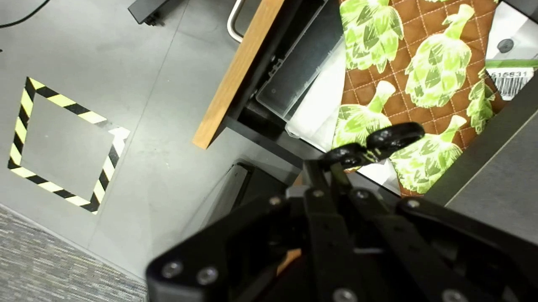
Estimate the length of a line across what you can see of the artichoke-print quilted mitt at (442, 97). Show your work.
Real size ≈ 17.8 cm
Endpoints: (342, 97), (499, 97)
Size in the image = 499 - 342 = 157 px
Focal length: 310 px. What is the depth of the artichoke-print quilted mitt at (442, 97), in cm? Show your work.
Depth = focal length × real size / size in the image = 310 × 17.8 / 157 = 35.1 cm
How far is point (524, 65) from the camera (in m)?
0.33
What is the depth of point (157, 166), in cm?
130.8
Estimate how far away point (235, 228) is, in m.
0.10
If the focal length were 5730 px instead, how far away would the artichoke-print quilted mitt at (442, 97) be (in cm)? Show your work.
Depth = focal length × real size / size in the image = 5730 × 17.8 / 157 = 649.6 cm
